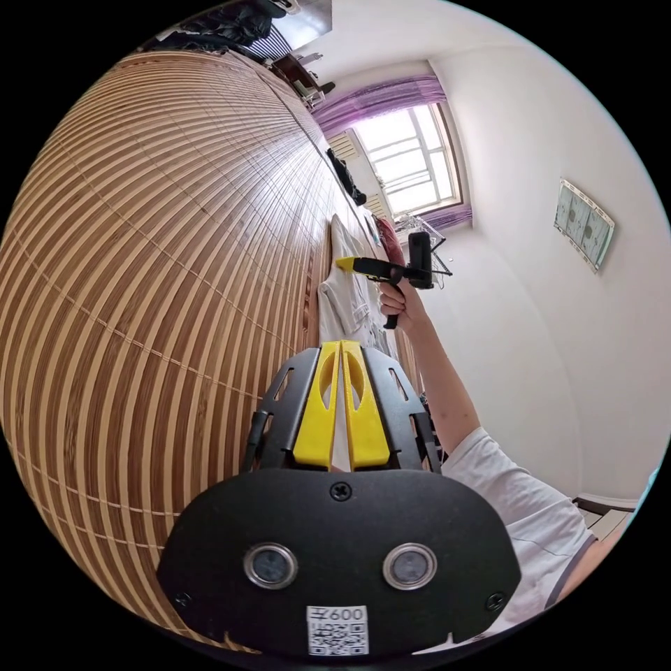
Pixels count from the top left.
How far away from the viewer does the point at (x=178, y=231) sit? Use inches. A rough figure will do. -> 4 inches
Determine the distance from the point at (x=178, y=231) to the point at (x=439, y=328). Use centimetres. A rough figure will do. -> 365 centimetres
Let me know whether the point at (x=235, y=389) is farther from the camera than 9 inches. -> No
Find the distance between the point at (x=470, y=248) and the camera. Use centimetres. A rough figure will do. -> 333 centimetres
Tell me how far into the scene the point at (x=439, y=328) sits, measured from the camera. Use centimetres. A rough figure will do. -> 322 centimetres
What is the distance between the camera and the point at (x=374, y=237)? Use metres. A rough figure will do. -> 1.21 metres
